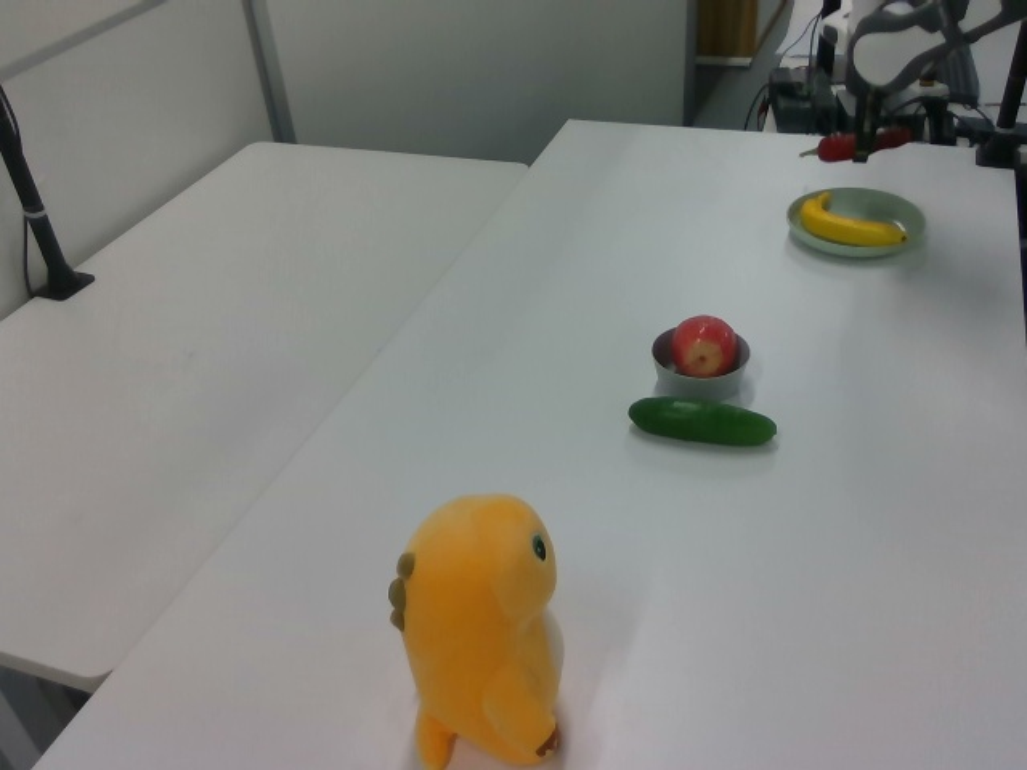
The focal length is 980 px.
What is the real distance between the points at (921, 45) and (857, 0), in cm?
17.2
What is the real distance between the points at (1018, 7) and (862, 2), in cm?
26.5
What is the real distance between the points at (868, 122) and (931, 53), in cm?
26.2
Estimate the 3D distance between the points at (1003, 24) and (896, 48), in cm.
13.3
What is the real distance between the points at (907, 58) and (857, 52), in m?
0.067
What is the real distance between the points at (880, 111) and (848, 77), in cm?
7.5
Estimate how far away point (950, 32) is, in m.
1.116
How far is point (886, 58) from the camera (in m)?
1.192
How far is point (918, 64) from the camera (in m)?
1.174
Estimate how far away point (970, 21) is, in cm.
109.1
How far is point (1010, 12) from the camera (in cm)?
105.4
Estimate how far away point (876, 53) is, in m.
1.197
